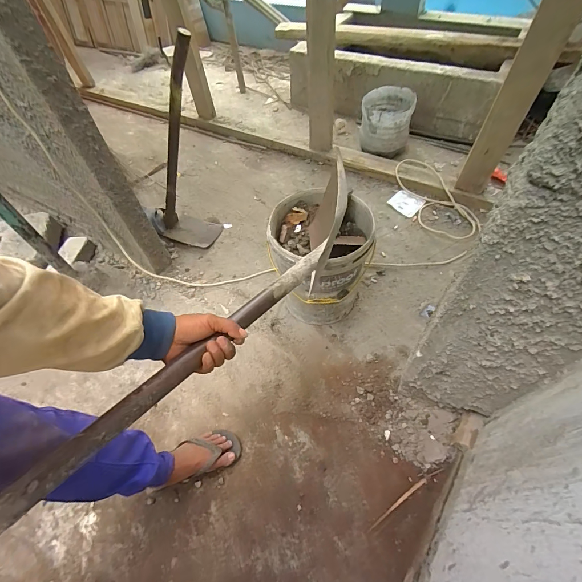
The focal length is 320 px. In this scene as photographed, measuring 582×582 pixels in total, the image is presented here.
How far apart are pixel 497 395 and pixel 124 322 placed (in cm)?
68.0

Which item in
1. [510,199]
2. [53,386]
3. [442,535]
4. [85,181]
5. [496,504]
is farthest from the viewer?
[53,386]

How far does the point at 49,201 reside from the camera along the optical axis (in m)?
1.283

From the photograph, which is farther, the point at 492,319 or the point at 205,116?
the point at 205,116

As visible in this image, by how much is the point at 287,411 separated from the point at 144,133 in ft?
6.099

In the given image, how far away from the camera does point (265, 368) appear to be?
1.037 metres

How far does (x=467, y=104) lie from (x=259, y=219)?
45.30 inches

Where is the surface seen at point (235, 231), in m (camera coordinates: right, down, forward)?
(-0.249, -0.264, 1.444)

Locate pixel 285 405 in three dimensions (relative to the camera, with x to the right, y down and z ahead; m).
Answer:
(-0.016, 0.344, 0.969)

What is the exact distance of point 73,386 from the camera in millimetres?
1062

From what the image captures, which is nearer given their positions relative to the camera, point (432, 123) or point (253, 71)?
point (432, 123)

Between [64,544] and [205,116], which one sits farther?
[205,116]

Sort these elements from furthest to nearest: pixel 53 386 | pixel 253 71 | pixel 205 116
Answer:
pixel 253 71 > pixel 205 116 > pixel 53 386

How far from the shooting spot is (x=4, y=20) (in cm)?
64.1

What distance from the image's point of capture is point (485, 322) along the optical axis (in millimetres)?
515

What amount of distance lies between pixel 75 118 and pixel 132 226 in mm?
348

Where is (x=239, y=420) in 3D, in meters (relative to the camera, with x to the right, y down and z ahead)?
(-0.152, 0.386, 0.959)

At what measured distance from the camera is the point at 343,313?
3.668 ft

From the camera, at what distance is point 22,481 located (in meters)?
0.345

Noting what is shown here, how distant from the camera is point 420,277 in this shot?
123.0 cm

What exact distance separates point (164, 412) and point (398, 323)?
82.0cm

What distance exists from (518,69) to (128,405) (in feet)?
4.680

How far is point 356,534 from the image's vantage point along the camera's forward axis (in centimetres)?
78.3
